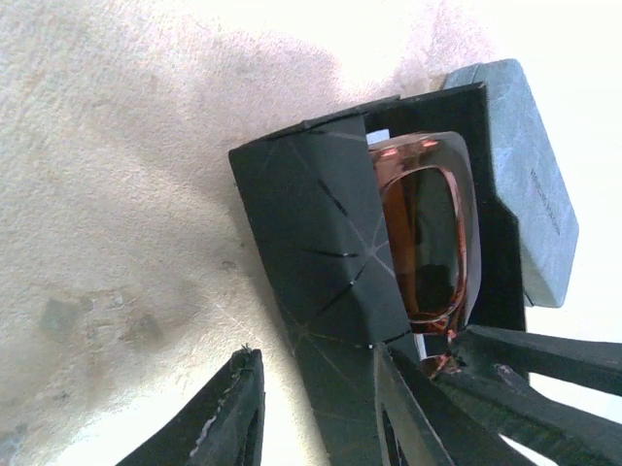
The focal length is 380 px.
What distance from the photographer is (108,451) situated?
0.304ft

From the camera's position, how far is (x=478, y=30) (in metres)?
0.215

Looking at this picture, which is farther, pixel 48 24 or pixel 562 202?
pixel 562 202

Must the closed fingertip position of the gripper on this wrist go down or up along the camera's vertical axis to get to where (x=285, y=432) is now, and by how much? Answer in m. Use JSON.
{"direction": "down", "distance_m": 0.036}

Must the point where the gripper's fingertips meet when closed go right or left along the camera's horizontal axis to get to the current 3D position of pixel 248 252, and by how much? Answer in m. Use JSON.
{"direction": "left", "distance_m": 0.021}

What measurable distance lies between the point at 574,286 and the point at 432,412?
1.427ft

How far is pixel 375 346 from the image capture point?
3.80 inches

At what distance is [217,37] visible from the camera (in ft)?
0.347

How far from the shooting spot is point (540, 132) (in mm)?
194

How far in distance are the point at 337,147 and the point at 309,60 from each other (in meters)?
0.056

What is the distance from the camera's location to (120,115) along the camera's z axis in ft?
0.295

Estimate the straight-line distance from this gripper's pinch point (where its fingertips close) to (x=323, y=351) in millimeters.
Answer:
16

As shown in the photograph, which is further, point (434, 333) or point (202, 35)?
point (434, 333)

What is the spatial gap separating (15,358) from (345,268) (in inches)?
2.97

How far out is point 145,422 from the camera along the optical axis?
0.324 feet

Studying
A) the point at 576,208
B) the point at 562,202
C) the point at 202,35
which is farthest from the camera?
the point at 576,208

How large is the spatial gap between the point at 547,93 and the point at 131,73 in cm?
32.8

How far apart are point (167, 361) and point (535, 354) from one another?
108 millimetres

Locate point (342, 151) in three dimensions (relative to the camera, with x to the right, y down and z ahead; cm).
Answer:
(0.7, -2.0, 9.1)

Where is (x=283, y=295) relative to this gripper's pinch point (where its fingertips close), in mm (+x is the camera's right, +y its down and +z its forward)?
(-10, -15, 18)

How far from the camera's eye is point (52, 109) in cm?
8.1

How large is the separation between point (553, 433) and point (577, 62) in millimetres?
399

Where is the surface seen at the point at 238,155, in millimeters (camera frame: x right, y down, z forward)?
(-20, -21, 101)

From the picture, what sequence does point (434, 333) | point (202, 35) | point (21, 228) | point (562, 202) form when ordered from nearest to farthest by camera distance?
point (21, 228) → point (202, 35) → point (434, 333) → point (562, 202)

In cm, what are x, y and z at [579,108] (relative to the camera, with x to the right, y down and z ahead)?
(26.6, -12.6, 37.4)

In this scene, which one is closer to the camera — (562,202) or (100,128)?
(100,128)

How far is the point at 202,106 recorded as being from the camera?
104 mm
